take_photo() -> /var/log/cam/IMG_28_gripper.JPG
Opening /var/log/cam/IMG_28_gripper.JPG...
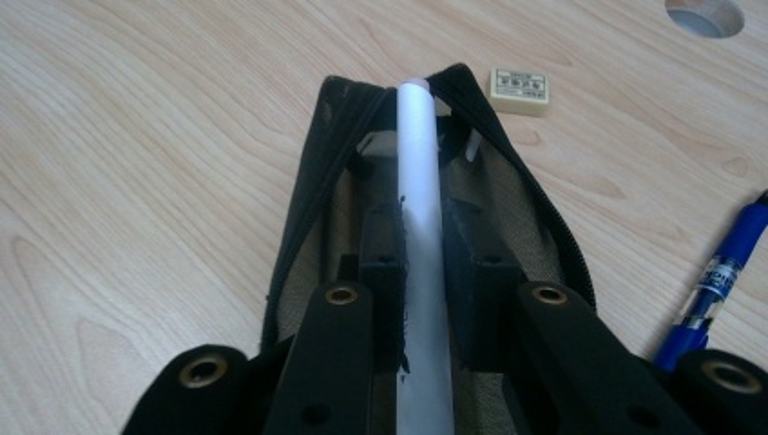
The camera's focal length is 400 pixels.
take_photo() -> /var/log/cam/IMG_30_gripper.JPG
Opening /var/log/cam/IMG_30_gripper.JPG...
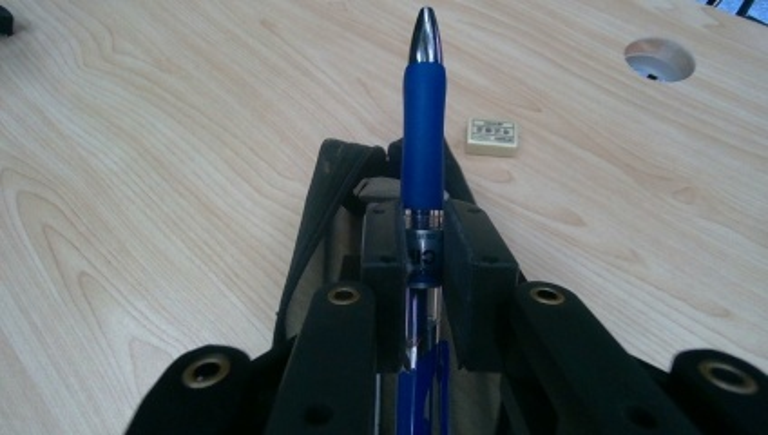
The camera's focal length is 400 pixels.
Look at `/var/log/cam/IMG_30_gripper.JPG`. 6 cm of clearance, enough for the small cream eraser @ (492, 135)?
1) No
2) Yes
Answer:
2
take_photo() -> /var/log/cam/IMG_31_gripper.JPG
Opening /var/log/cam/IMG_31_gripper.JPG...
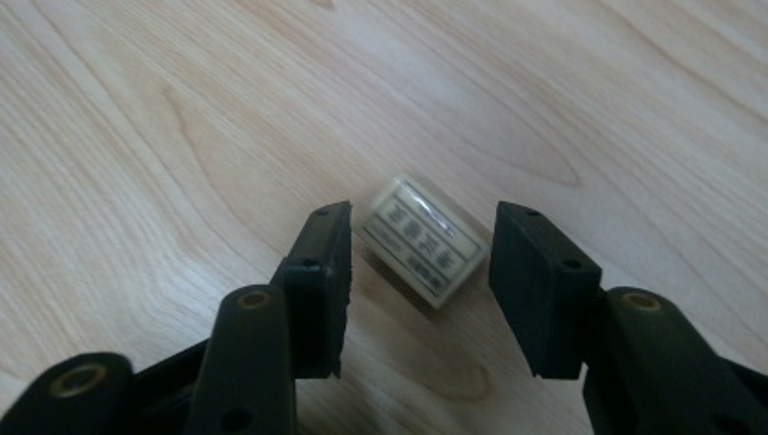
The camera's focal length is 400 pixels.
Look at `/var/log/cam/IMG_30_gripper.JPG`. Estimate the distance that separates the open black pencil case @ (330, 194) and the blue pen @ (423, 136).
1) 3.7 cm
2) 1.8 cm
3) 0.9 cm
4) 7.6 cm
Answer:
4
